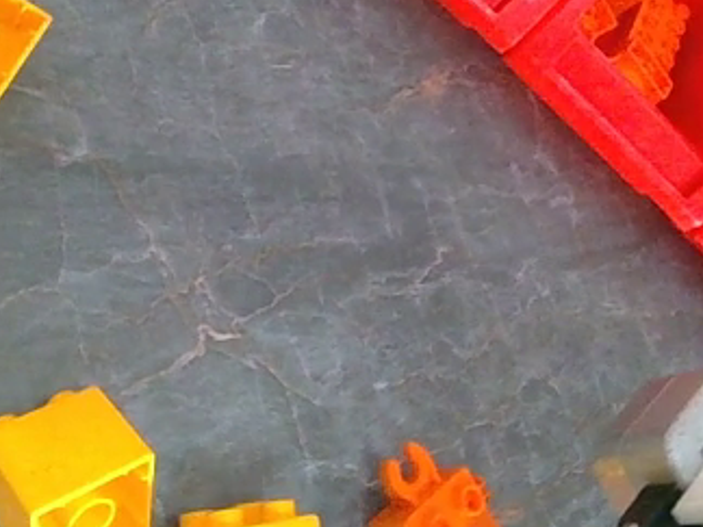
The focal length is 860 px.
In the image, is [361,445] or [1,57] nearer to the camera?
[1,57]

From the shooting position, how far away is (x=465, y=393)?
317mm

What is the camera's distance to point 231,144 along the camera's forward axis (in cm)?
28.6

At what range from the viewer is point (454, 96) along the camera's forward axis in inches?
14.07

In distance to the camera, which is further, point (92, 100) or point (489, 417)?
point (489, 417)

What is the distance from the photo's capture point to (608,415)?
36.0 cm

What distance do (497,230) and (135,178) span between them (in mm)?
155

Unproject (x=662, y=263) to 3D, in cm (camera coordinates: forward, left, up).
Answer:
(41.1, -14.9, 0.1)

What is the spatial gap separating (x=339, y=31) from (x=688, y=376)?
187 millimetres

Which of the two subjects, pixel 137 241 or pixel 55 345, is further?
pixel 137 241

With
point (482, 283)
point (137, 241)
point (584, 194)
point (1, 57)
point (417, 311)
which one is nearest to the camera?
point (1, 57)

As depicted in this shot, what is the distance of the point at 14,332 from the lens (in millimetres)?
230

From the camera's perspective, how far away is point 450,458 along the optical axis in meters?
0.30

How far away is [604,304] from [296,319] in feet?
0.52

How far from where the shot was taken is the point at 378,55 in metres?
0.34

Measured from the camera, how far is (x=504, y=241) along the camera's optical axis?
1.154 ft

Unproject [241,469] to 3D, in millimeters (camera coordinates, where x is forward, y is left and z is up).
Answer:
(259, 32, -60)

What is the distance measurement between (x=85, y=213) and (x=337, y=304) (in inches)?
3.56

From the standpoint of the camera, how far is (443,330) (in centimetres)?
32.0

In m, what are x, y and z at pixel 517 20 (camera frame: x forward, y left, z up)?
(0.332, -0.066, 0.097)

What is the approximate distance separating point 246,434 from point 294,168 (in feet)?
0.30

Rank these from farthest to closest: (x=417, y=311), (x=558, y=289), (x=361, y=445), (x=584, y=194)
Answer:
(x=584, y=194)
(x=558, y=289)
(x=417, y=311)
(x=361, y=445)

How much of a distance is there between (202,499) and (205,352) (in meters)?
0.04
